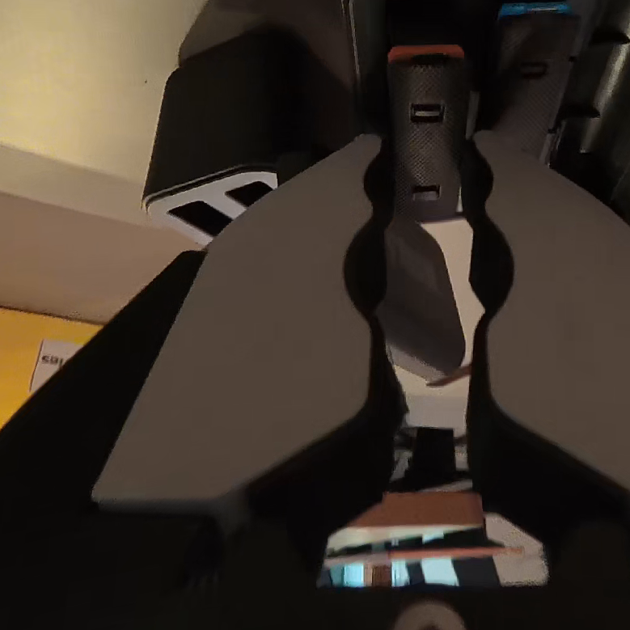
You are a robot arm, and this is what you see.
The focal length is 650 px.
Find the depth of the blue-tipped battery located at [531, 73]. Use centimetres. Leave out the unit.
11.3
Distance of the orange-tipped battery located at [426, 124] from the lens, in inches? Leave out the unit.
4.7
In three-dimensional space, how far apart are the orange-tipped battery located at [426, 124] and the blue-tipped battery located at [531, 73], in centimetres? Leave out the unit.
2.2
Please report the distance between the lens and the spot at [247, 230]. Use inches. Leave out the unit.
4.0
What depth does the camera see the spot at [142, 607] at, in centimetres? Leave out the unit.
6.4
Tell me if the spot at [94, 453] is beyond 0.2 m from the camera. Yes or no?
no
